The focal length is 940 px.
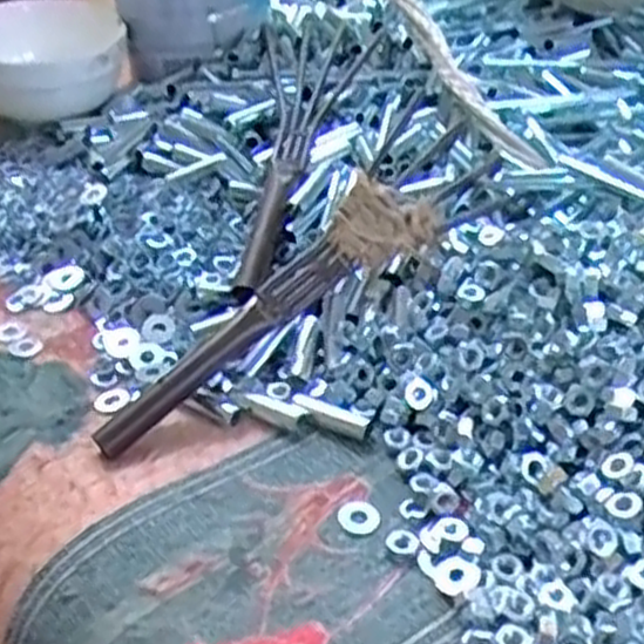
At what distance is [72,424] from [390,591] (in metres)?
0.183

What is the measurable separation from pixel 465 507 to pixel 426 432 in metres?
0.045

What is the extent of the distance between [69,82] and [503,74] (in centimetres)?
32.8

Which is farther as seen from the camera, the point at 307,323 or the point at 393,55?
the point at 393,55

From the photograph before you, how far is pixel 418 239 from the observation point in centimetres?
52.0

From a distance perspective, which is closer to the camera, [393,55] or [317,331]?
[317,331]

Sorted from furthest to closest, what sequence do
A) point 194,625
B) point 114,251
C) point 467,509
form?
point 114,251, point 467,509, point 194,625

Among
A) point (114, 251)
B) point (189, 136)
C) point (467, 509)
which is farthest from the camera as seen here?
point (189, 136)

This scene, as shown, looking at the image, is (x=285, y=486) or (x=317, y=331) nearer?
(x=285, y=486)

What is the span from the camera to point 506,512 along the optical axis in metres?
0.416

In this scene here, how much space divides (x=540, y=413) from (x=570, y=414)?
0.016 metres

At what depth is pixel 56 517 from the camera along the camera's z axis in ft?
1.407

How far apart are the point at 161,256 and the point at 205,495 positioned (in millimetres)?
172

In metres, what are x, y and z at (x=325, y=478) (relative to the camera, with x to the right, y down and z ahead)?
(0.002, 0.074, 0.450)

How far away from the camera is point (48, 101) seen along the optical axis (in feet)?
2.272

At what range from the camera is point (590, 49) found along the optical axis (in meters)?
0.742

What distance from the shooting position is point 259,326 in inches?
19.35

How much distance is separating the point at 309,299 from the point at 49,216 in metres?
0.208

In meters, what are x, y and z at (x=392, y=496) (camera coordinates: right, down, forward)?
(0.033, 0.081, 0.441)

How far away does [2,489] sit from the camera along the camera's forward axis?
44.9 cm

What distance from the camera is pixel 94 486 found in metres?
0.441

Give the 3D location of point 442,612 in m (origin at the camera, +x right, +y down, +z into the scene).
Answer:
(0.050, 0.120, 0.394)

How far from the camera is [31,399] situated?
49.1cm
